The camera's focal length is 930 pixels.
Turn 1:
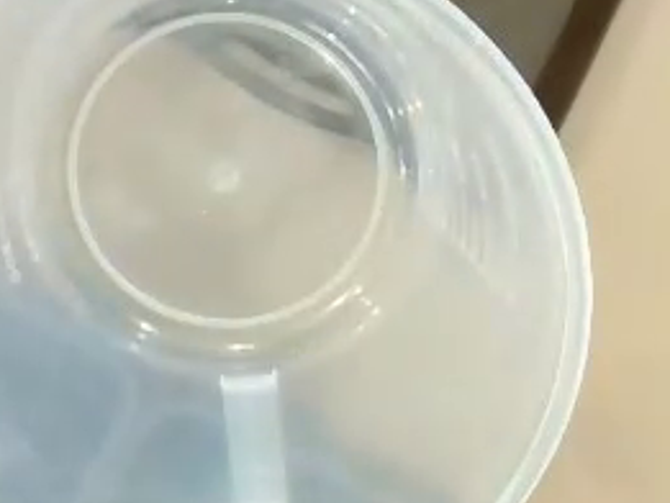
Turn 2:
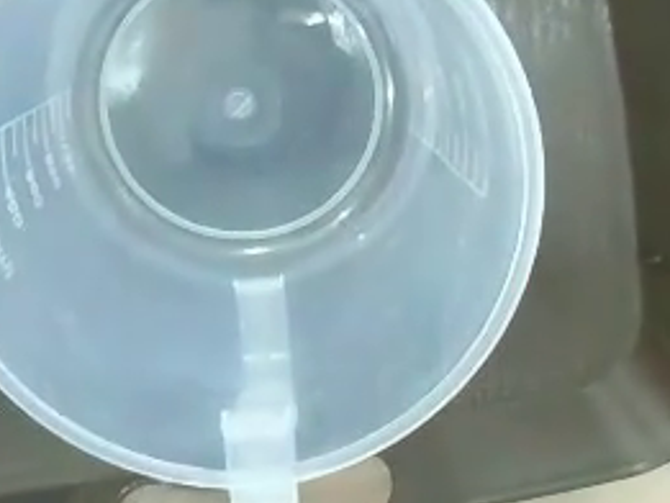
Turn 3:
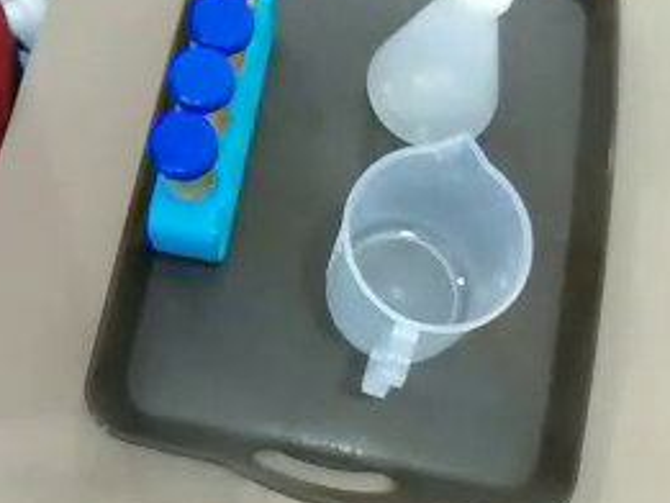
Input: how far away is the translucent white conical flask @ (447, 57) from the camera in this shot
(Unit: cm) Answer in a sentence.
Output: The depth is 51.6 cm.
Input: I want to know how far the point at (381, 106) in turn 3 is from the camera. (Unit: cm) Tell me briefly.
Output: Estimated at 58.7 cm.
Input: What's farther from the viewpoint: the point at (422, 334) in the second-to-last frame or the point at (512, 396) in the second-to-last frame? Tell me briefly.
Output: Probably the point at (512, 396) in the second-to-last frame.
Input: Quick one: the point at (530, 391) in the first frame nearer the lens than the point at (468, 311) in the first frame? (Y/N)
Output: Y
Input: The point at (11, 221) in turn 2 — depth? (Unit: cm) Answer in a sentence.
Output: That's 15.9 cm.
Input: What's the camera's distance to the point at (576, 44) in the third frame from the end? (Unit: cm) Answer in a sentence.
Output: It's about 51.9 cm away.
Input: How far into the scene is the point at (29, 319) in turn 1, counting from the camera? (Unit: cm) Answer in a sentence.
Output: I'd estimate 15.1 cm.
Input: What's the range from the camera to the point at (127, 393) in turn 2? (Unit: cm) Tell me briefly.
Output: About 16.0 cm from the camera.
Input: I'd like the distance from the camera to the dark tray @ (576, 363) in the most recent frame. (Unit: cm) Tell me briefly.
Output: Estimated at 54.9 cm.
